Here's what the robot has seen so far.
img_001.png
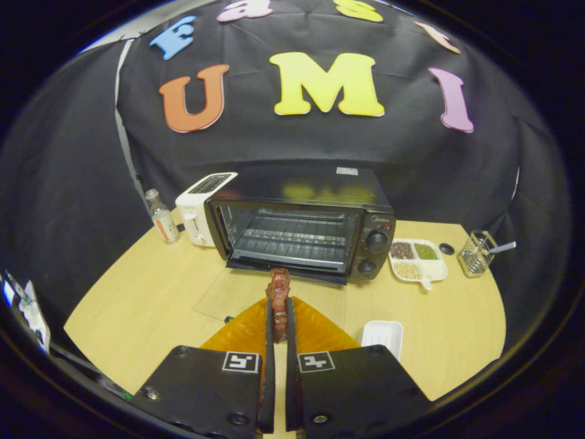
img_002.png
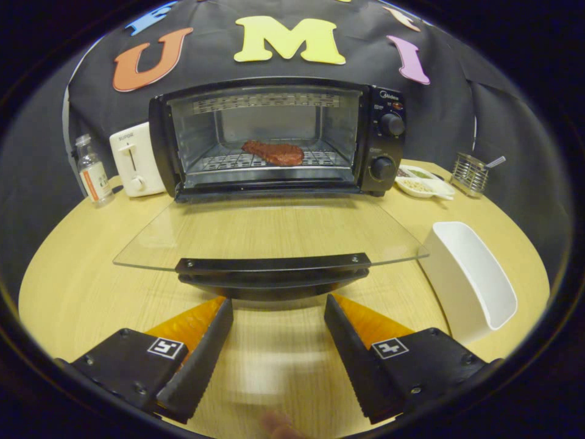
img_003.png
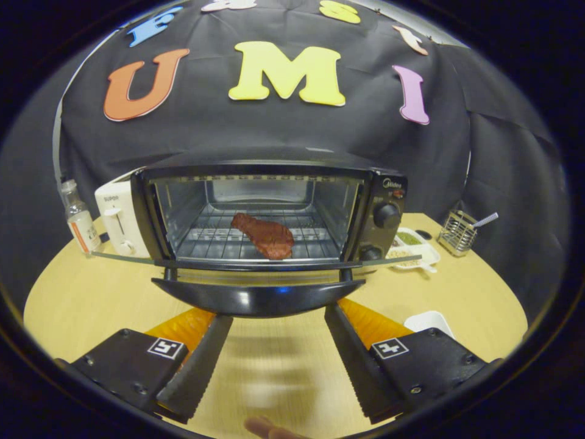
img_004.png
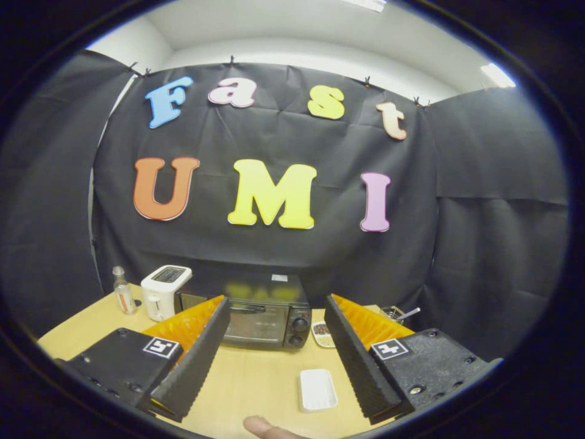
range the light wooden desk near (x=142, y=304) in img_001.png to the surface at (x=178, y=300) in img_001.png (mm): 112
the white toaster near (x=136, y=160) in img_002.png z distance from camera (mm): 249
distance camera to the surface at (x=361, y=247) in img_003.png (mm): 247
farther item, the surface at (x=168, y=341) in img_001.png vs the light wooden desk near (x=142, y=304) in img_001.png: light wooden desk near (x=142, y=304) in img_001.png
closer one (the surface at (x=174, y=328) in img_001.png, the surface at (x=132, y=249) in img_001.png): surface at (x=174, y=328) in img_001.png
